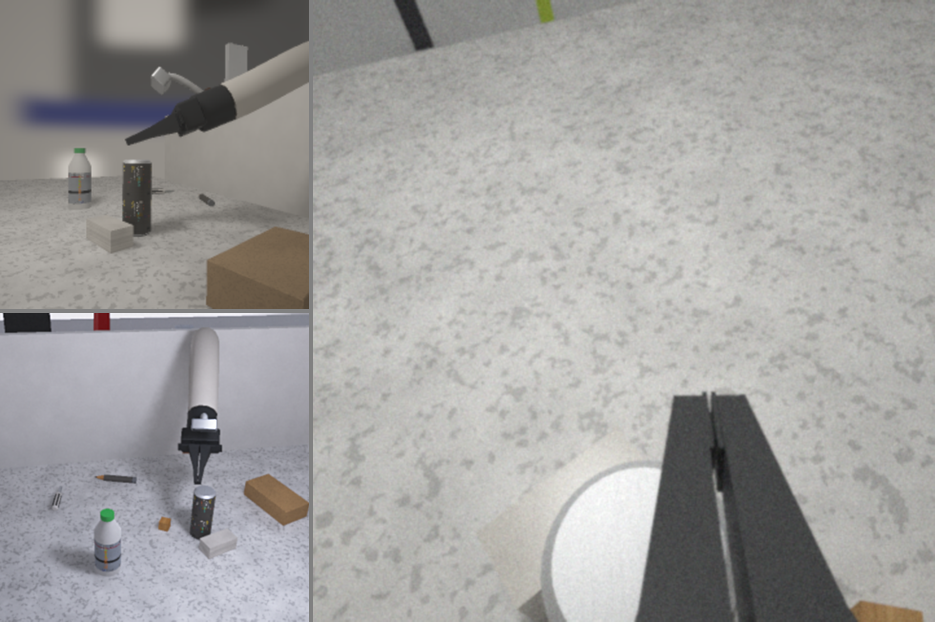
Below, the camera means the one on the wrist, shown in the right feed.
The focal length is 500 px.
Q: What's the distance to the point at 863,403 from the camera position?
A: I'd say 11.2 in.
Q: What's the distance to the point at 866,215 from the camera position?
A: I'd say 15.2 in.
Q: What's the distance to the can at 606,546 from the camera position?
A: I'd say 5.2 in.
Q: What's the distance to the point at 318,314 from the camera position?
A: I'd say 15.8 in.
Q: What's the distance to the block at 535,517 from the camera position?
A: I'd say 9.4 in.
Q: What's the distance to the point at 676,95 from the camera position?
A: I'd say 21.5 in.
